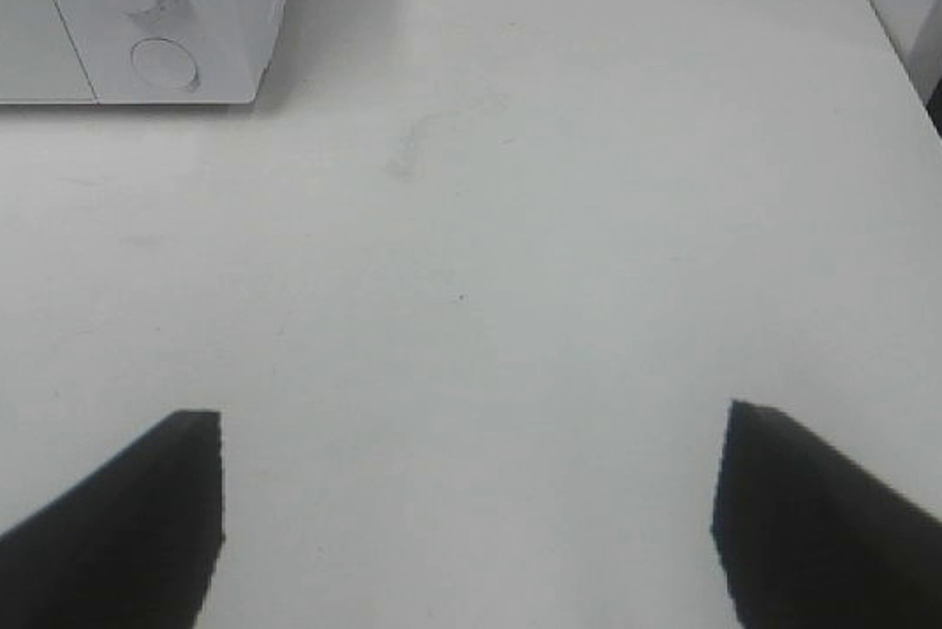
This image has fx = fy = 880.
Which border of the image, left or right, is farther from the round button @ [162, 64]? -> right
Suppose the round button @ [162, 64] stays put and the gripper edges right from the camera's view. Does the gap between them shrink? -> no
